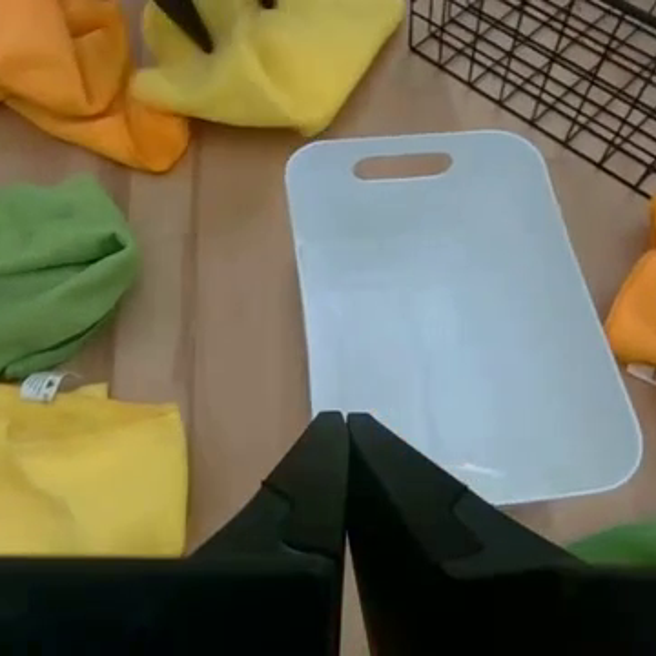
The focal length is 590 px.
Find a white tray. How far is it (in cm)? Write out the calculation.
Position in the image: (458, 347)
Edge pixels: (307, 335), (591, 302)
Size in the image = sqrt((591 - 307)^2 + (335 - 302)^2) = 286 px
Physical size: about 15.2 cm
Depth = focal length * physical size / size in the image = 590 * 15.2 / 286 = 31.4 cm
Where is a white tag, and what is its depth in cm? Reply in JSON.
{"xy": [644, 372], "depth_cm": 33.8}
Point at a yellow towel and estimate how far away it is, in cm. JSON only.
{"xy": [37, 480], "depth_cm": 27.2}
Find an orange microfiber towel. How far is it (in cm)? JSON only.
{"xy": [28, 53], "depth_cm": 39.6}
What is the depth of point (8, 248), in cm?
31.4
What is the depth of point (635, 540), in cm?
28.1
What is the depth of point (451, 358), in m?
0.340
